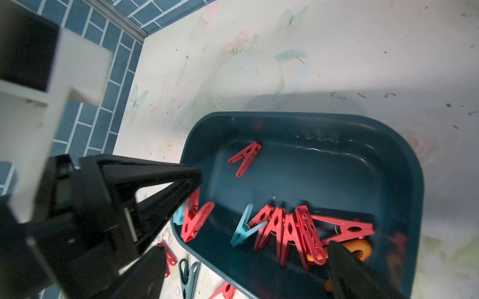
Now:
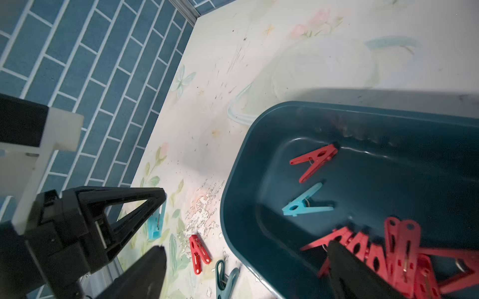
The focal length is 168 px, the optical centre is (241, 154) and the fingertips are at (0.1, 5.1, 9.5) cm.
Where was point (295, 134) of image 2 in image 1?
[231, 137]
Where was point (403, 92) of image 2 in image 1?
[299, 94]
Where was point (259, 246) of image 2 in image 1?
[211, 238]
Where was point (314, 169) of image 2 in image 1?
[245, 163]
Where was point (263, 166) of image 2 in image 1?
[210, 168]
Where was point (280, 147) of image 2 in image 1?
[221, 150]
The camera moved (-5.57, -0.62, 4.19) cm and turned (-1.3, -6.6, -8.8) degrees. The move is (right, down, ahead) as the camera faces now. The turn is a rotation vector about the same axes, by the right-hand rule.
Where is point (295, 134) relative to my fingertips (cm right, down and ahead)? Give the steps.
Same point in image 1: (231, 137)
Lens distortion: small
Without the rotation = (231, 137) rotated by (1.3, 6.6, 8.8) degrees = (253, 133)
Disparity in x = 253 - 295 = -42 px
Pixels from centre = 253 - 241 = 12 px
Depth = (focal length * move right - pixels from centre * move ahead) / disparity = (168 * (-5.57) - 12 * 4.19) / (-42) = (-935.76 - 50.28) / (-42) = -986.04 / (-42) = 23.5 cm
Right of the camera ~ 7.5 cm
Down from the camera ~ -2.6 cm
From the fingertips = (right, down, depth) - fingertips = (7.5, -2.6, 23.5) - (0.1, 5.1, 9.5) = (7.4, -7.7, 14.0) cm
Would the fingertips close on that exact spot? no
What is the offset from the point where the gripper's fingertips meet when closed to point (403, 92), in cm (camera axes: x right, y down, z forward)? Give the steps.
Same point in image 1: (299, 94)
Lens distortion: small
Without the rotation = (299, 94) rotated by (1.3, 6.6, 8.8) degrees = (332, 98)
Disparity in x = 332 - 403 = -71 px
Pixels from centre = 332 - 241 = 91 px
Depth = (focal length * move right - pixels from centre * move ahead) / disparity = (168 * (-5.57) - 91 * 4.19) / (-71) = (-935.76 - 381.29) / (-71) = -1317.05 / (-71) = 18.6 cm
Right of the camera ~ 17.9 cm
Down from the camera ~ -6.5 cm
From the fingertips = (right, down, depth) - fingertips = (17.9, -6.5, 18.6) - (0.1, 5.1, 9.5) = (17.8, -11.6, 9.1) cm
Would the fingertips close on that exact spot? no
